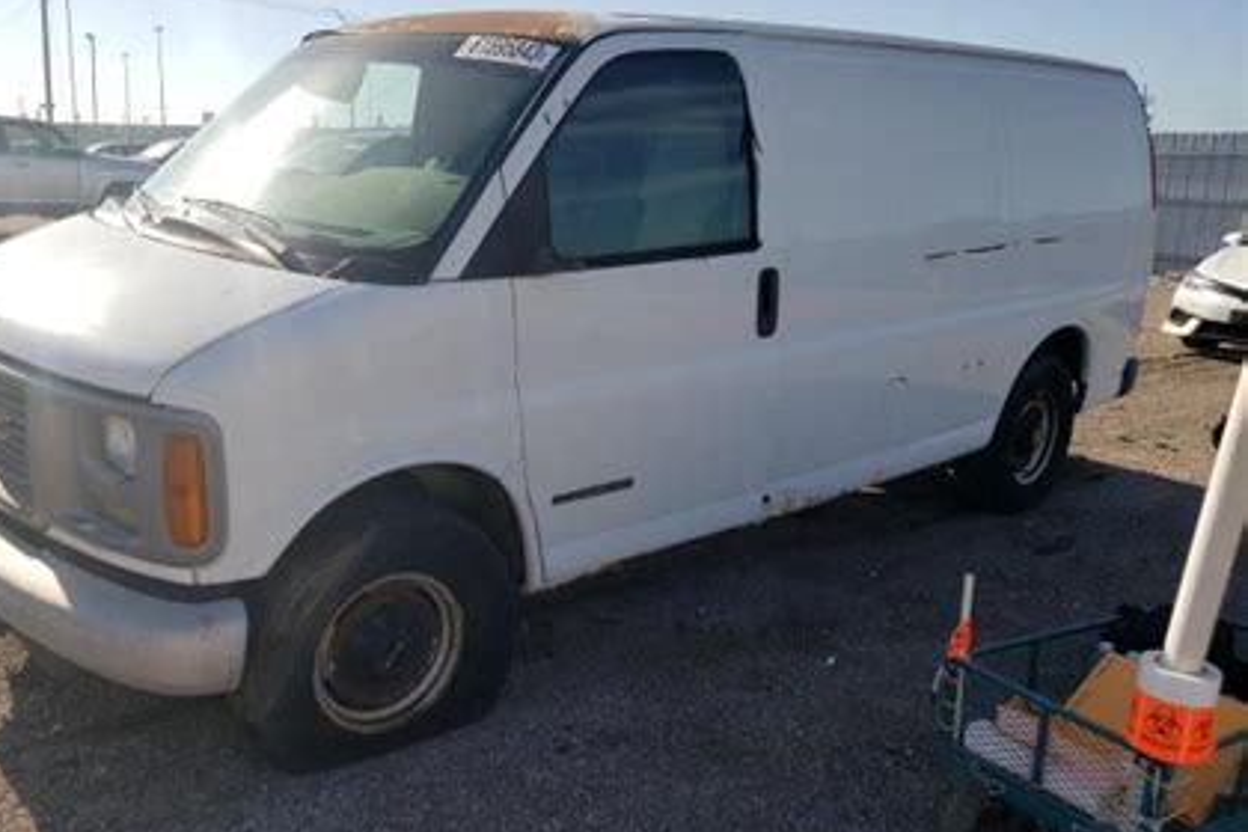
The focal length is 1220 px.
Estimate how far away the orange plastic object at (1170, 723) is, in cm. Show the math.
Edges: (1127, 721), (1215, 740)
Real span ≈ 18.7 cm
Span in pixels = √((1215 − 1127)² + (740 − 721)²) = 90 px
Distance = focal length × real span ÷ span in pixels = 1220 × 18.7 ÷ 90 = 253.5 cm
